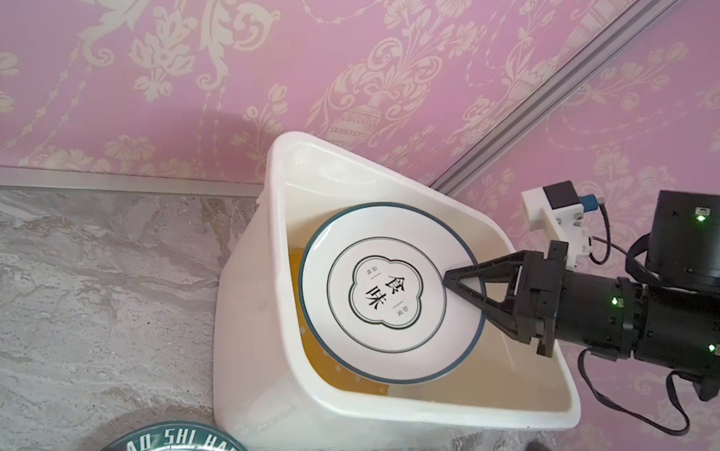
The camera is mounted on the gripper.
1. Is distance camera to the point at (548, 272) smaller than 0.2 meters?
nope
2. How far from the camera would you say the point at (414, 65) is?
roughly 0.528 meters
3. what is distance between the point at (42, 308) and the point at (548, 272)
roughly 0.419 meters
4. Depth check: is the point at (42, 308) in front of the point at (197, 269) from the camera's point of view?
yep
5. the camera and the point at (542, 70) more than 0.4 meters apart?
yep
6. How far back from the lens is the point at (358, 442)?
roughly 0.401 meters
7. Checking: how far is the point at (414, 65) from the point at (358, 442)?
roughly 0.420 meters
